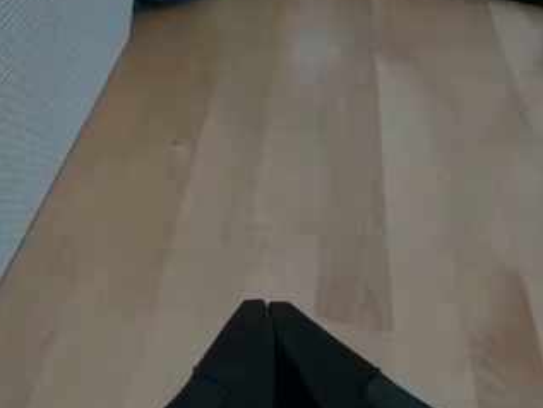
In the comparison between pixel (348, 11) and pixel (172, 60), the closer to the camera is pixel (172, 60).
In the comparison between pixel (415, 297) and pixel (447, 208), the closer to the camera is pixel (415, 297).
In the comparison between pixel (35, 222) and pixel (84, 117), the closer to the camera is pixel (35, 222).
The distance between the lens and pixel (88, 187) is 322 mm.
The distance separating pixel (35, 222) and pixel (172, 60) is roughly 191 mm.
